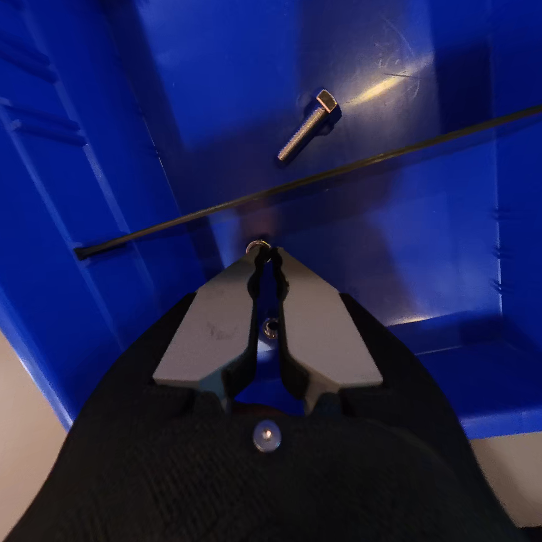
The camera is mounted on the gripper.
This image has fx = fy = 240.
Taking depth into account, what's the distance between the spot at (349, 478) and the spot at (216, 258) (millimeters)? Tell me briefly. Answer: The 3D distance between the spot at (349, 478) and the spot at (216, 258) comes to 135 mm.
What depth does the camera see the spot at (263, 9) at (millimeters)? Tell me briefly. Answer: The distance between the lens and the spot at (263, 9) is 120 mm.
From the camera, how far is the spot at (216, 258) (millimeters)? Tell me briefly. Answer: The camera is separated from the spot at (216, 258) by 160 mm.
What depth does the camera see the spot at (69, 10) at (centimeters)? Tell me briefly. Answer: Measured from the camera, the spot at (69, 10) is 10.4 cm away.
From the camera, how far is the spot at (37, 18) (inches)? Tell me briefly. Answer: The camera is separated from the spot at (37, 18) by 3.5 in.
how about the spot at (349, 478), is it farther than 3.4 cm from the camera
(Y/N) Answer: Y
